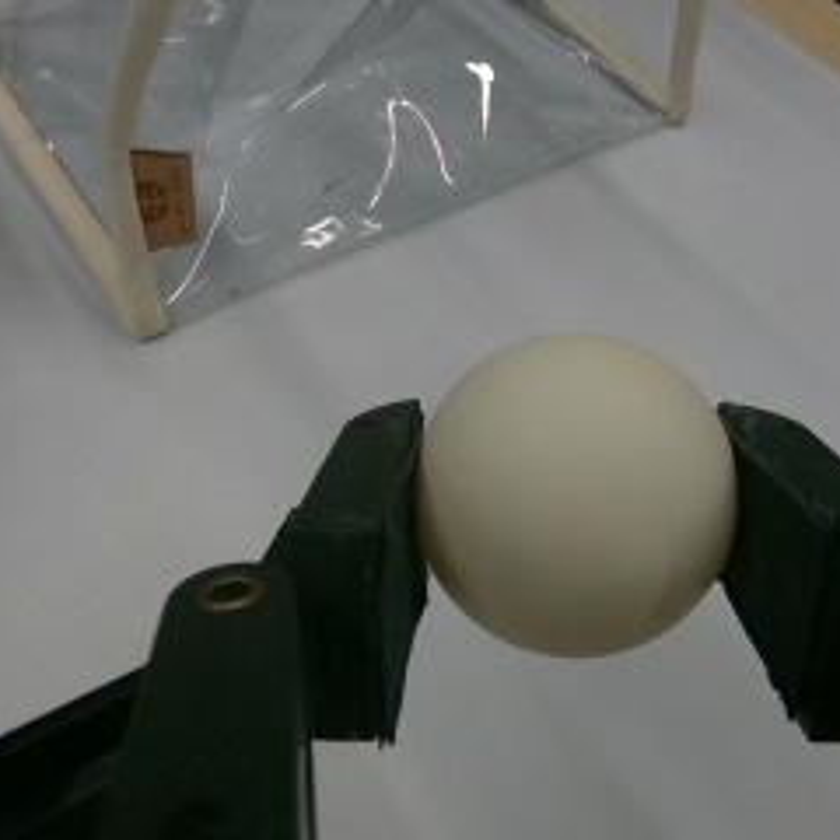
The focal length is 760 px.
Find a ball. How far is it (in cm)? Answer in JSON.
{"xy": [575, 484], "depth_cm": 7.3}
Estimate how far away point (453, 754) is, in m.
0.189
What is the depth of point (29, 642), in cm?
19.4
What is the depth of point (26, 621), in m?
0.197
